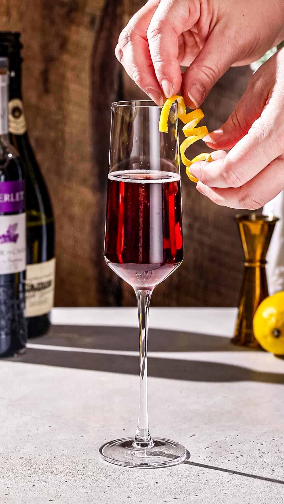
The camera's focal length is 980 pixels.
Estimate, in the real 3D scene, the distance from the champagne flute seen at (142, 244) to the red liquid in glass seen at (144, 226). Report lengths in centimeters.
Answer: about 1.2 cm
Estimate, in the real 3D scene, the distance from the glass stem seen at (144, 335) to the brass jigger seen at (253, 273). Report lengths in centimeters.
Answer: about 25.2 cm
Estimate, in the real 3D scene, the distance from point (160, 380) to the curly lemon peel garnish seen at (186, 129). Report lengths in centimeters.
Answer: about 22.0 cm
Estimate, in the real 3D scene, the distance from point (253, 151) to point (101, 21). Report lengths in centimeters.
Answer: about 47.6 cm
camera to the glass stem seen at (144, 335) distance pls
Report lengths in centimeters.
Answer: about 65.2 cm
